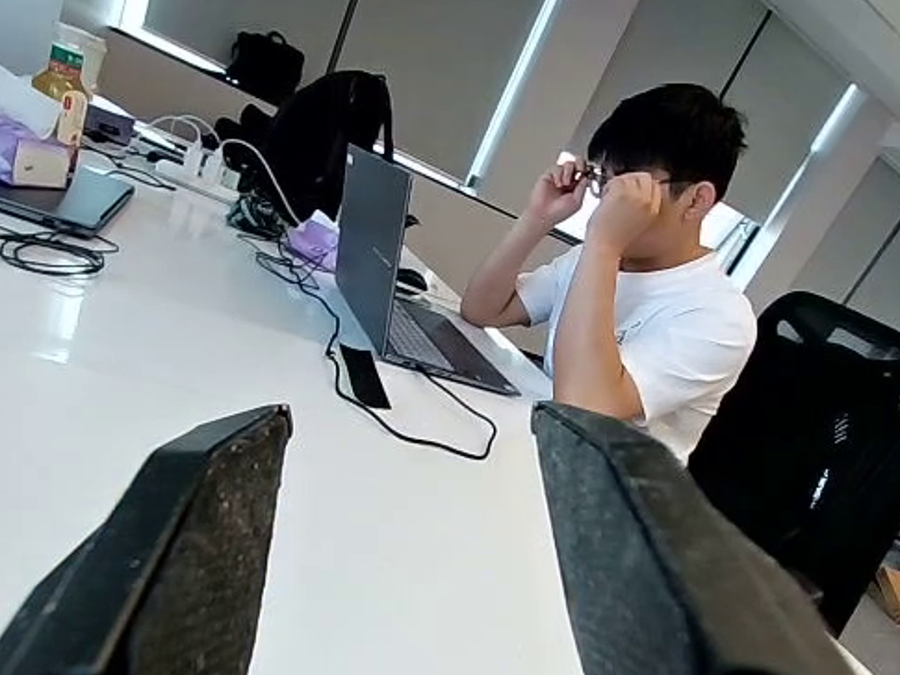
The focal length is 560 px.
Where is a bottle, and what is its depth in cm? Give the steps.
Position in the image: (58, 82)
Edges: (53, 45), (68, 144)
Size in the image = √((68 - 53)² + (144 - 45)²) = 100 px
True size ≈ 13.4 cm
Depth = focal length × true size / size in the image = 560 × 13.4 / 100 = 75.0 cm
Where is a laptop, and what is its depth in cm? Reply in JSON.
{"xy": [412, 336], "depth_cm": 87.4}
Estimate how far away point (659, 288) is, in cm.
87.1
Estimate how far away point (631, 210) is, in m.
0.76
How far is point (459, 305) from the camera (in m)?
1.17
